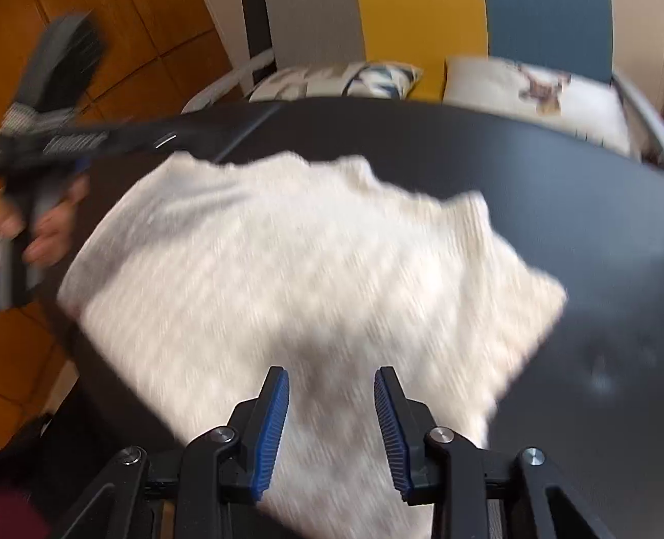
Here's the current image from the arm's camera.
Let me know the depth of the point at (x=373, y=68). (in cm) Approximately 71.6 cm
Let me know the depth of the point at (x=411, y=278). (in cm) Approximately 20.2 cm
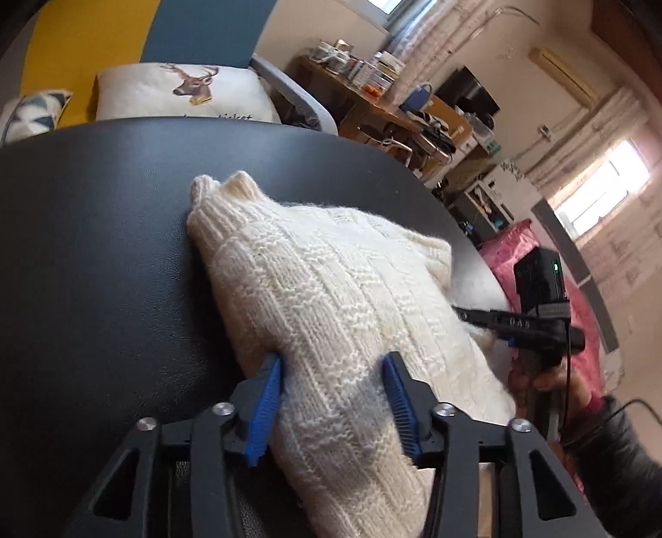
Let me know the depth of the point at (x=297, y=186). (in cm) Approximately 31.3 cm
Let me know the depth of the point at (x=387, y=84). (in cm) Approximately 106.4 cm
